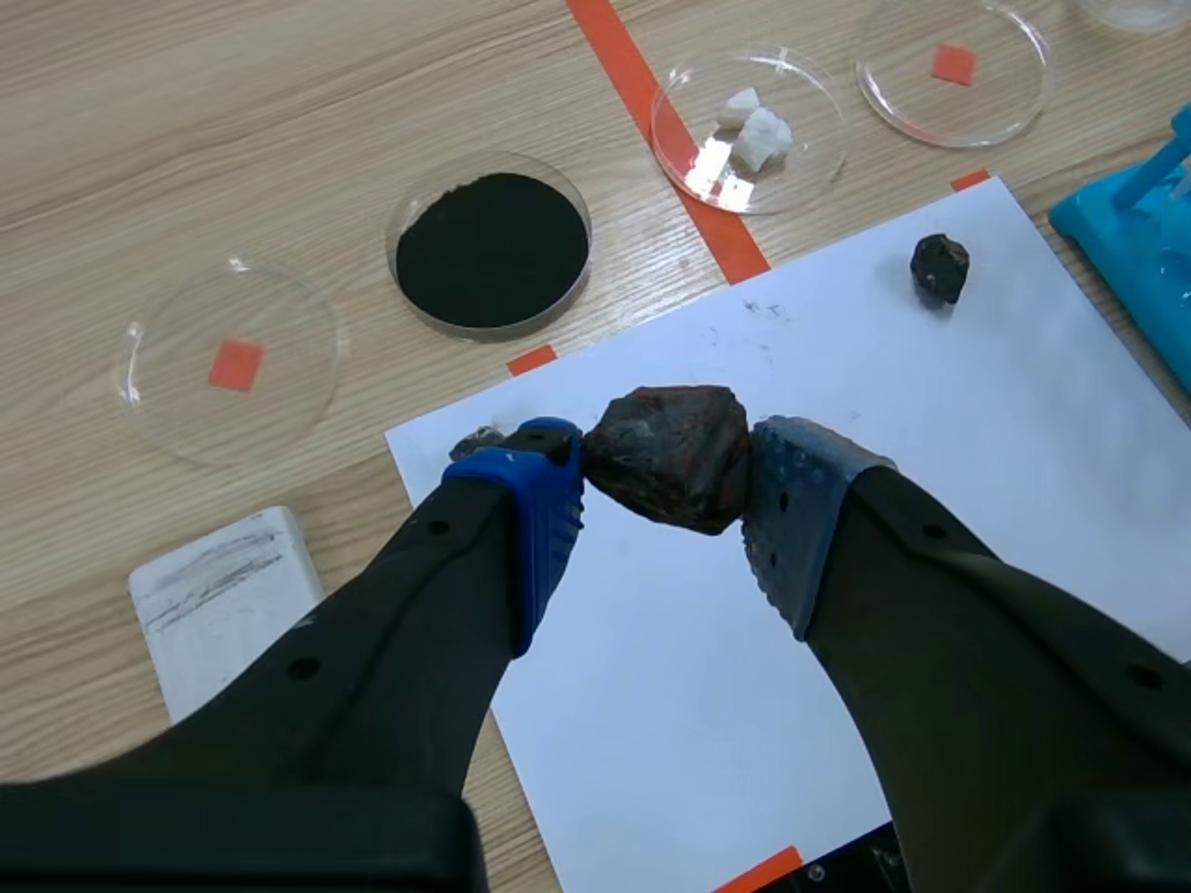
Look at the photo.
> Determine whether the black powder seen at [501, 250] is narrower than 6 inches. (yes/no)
Yes.
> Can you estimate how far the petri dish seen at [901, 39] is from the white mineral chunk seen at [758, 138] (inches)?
Around 4.2 inches.
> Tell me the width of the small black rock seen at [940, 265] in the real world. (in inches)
Around 0.9 inches.
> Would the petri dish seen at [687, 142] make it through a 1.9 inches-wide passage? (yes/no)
No.
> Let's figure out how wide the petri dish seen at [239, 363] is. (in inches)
Around 3.6 inches.
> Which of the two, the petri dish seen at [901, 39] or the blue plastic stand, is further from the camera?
The petri dish.
